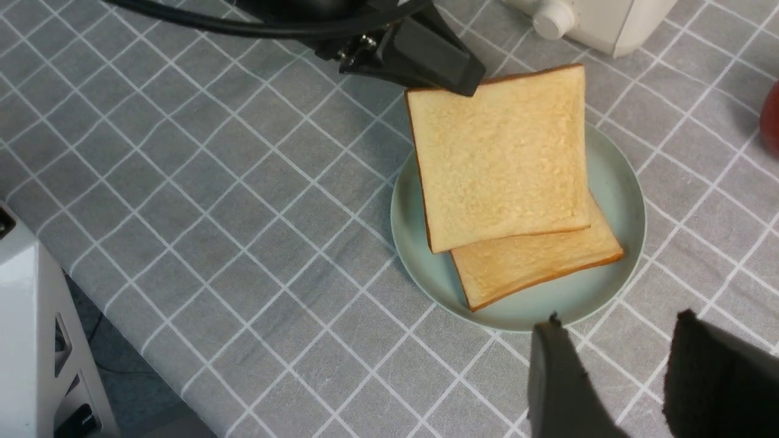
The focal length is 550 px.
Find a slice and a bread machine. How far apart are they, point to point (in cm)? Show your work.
Slice: pixel (509, 263), depth ~ 39.7 cm
Bread machine: pixel (610, 25), depth ~ 41.6 cm
Difference across the image ~ 19.4 cm
Depth difference = 41.6 - 39.7 = 1.9 cm
Total distance = sqrt(difference across the image**2 + depth difference**2) = sqrt(19.4**2 + 1.9**2) = 19.5 cm
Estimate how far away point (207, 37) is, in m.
0.525
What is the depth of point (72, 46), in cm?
53.8
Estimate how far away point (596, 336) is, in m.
0.390
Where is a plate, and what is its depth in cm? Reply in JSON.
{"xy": [572, 295], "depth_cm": 39.9}
